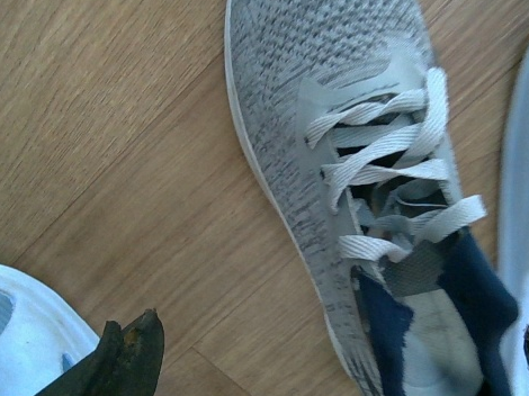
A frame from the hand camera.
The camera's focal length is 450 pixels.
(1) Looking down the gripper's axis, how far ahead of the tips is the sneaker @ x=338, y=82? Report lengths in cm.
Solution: 8.8 cm
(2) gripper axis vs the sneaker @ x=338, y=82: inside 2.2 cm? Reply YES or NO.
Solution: NO
